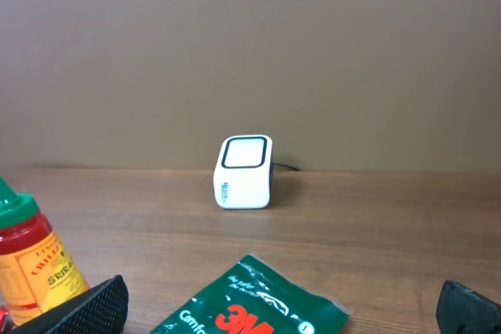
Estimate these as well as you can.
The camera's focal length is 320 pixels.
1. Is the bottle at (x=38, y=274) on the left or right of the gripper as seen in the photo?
Left.
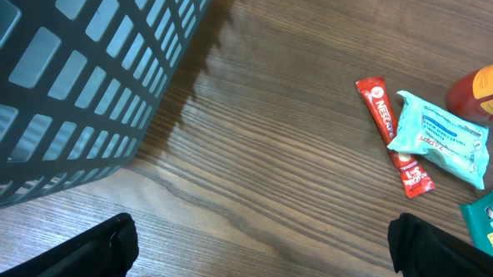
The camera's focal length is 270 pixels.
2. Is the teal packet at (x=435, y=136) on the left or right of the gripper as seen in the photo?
Right.
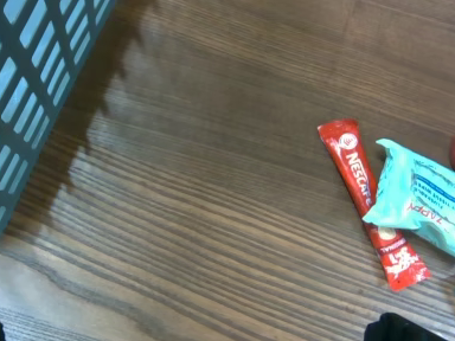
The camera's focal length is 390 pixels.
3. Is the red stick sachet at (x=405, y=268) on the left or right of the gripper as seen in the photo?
Right.
